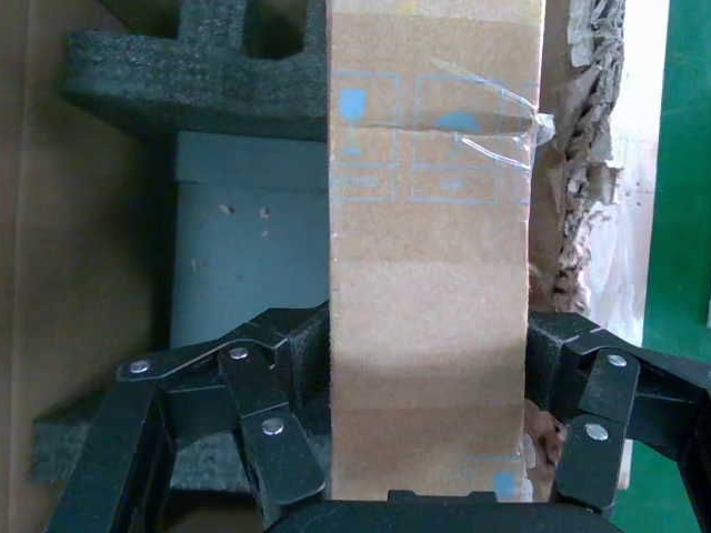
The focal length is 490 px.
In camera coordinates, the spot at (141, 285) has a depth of 46.4 centimeters.
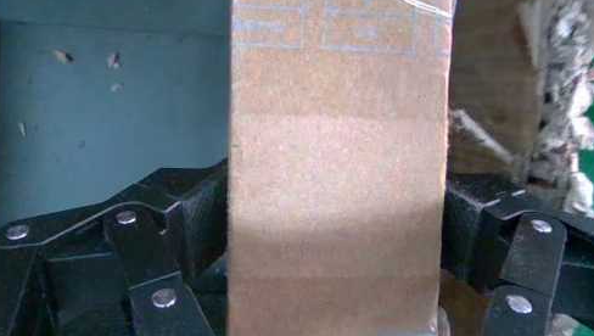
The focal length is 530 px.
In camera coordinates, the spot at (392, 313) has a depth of 13.0 centimeters.
